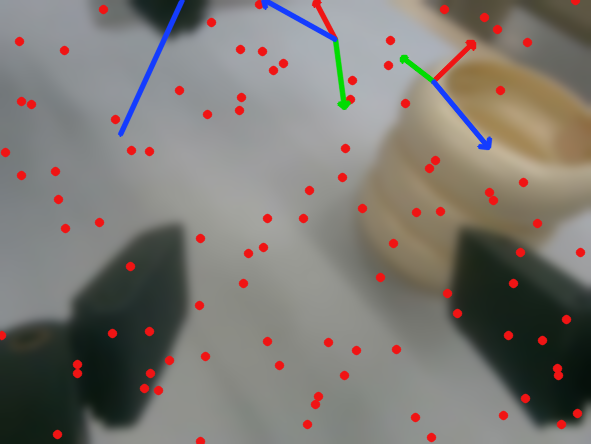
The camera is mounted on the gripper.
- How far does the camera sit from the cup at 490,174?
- about 170 mm
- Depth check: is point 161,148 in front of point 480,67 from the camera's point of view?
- no
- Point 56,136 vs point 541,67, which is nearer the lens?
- point 56,136
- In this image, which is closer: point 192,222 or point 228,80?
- point 192,222
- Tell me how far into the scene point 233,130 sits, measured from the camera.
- about 292 mm
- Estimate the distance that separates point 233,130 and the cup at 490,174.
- about 182 mm
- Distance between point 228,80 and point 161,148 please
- about 95 mm
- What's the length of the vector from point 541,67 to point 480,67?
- about 2272 mm
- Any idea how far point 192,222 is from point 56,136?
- about 112 mm
